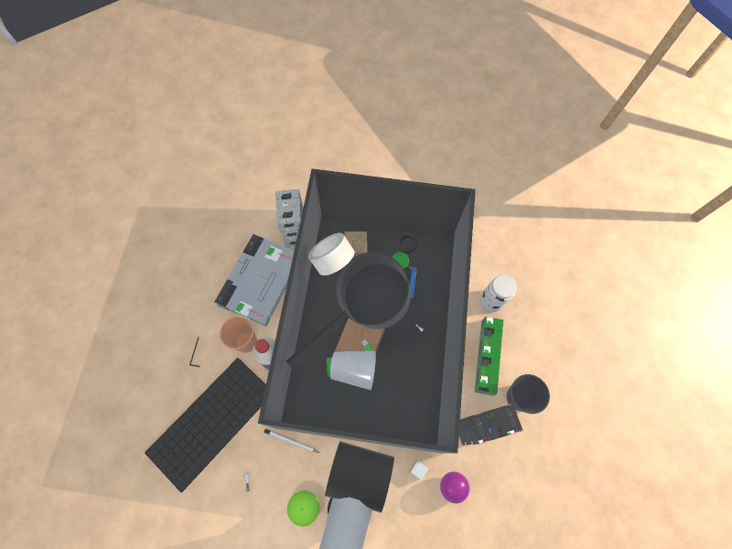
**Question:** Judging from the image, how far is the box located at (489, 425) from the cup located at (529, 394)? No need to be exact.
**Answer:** 10 inches

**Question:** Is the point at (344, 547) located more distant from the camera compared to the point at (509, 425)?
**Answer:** no

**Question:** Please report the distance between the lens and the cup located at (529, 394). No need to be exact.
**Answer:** 47 inches

